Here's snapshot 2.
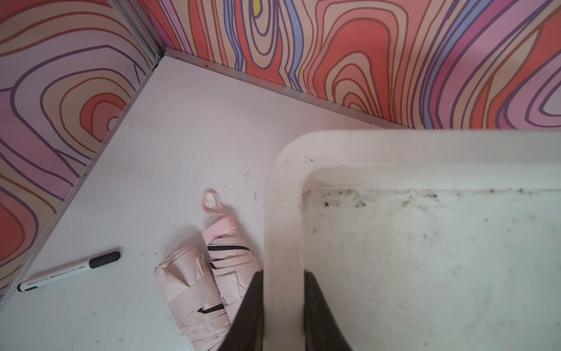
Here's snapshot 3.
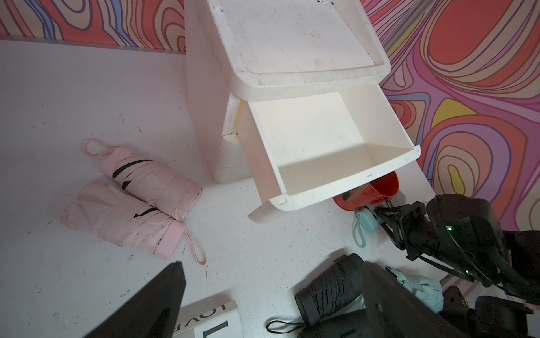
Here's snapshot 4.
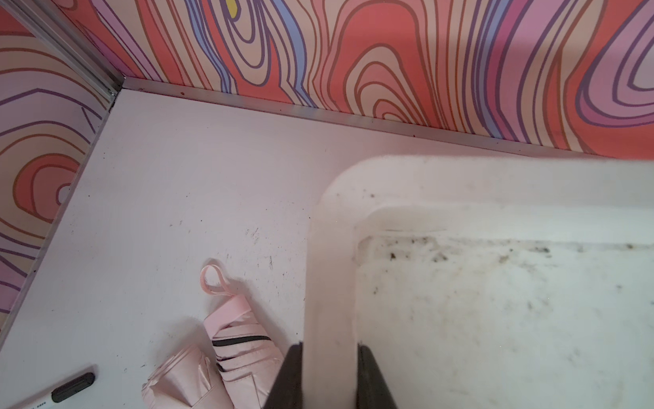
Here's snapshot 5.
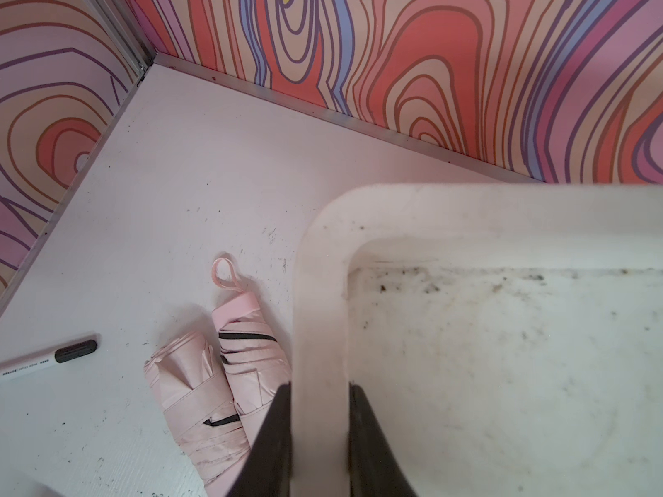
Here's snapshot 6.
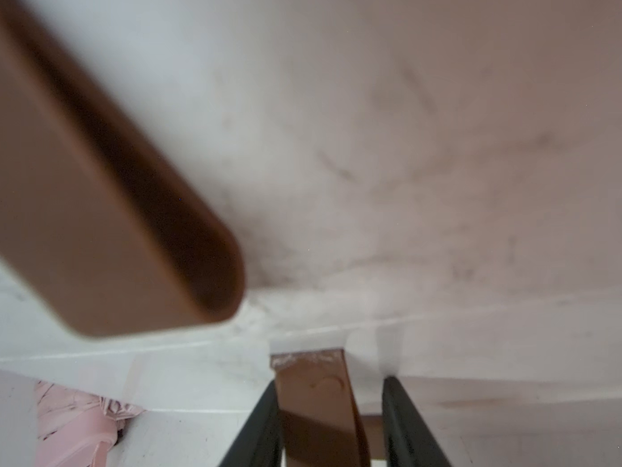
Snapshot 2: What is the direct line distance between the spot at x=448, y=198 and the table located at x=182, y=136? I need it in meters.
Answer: ~0.411 m
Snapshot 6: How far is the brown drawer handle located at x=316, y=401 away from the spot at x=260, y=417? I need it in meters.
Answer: ~0.014 m
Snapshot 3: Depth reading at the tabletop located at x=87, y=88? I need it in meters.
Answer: ~0.376 m
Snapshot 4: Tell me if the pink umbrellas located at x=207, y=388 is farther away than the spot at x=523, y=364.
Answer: yes
